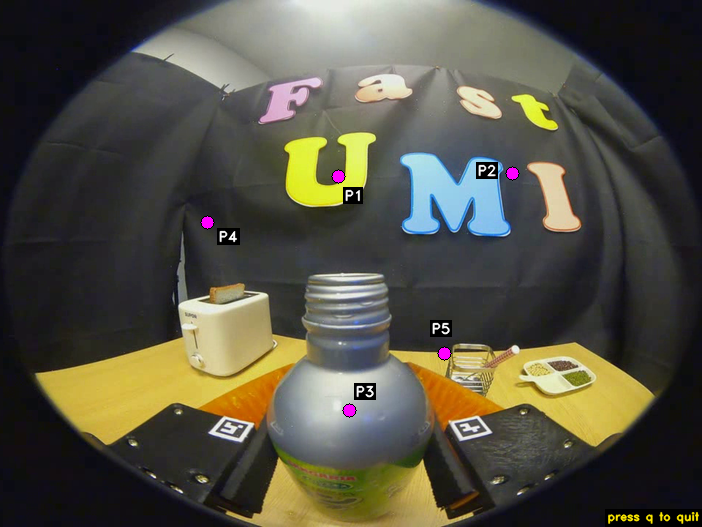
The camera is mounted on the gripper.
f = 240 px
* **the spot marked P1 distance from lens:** 710 mm
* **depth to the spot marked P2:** 588 mm
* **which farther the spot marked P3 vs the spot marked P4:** the spot marked P4
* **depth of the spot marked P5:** 471 mm
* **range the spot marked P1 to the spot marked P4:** 562 mm
